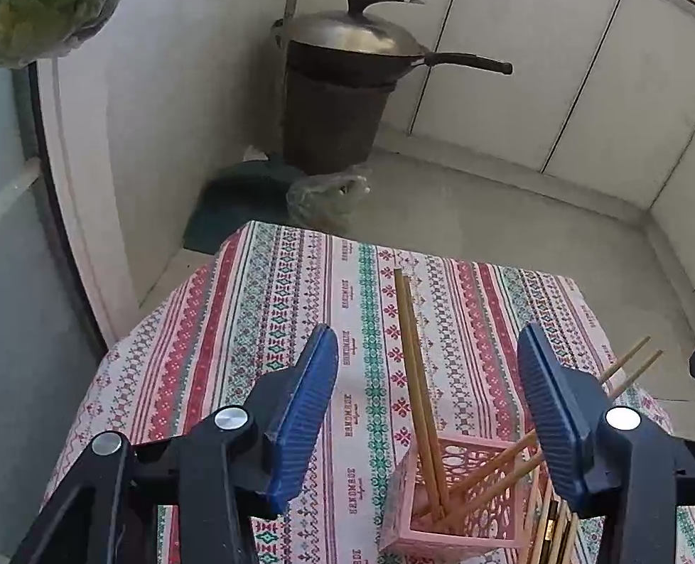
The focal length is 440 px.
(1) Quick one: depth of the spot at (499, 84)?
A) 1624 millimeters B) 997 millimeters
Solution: B
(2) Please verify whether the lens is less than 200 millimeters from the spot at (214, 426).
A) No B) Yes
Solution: B
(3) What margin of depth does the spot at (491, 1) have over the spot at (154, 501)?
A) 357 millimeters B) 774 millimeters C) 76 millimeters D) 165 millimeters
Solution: B
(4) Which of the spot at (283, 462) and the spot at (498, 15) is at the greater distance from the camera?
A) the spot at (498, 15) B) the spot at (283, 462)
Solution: A
